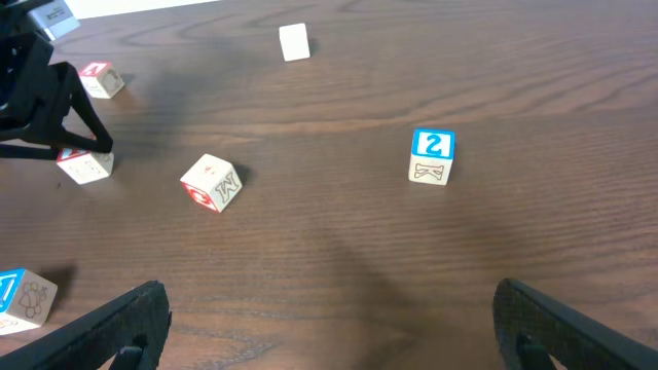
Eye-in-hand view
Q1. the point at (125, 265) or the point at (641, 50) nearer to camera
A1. Looking at the point at (125, 265) and the point at (641, 50), the camera sits closer to the point at (125, 265).

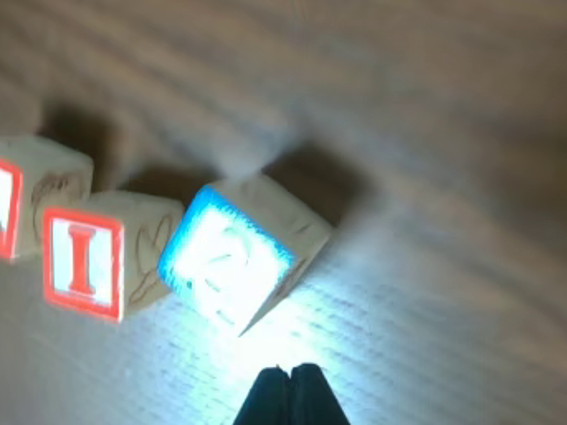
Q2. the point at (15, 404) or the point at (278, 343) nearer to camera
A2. Looking at the point at (15, 404) and the point at (278, 343), the camera sits closer to the point at (278, 343).

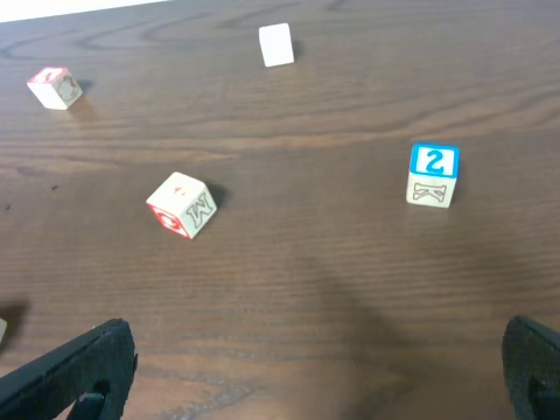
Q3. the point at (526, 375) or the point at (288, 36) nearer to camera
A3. Looking at the point at (526, 375) and the point at (288, 36), the camera sits closer to the point at (526, 375).

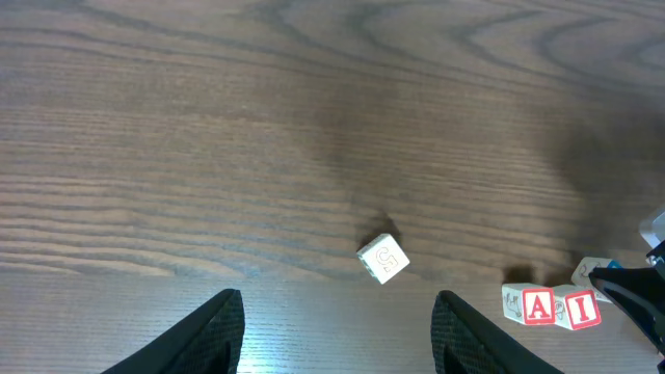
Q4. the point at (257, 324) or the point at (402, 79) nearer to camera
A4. Looking at the point at (257, 324) and the point at (402, 79), the camera sits closer to the point at (257, 324).

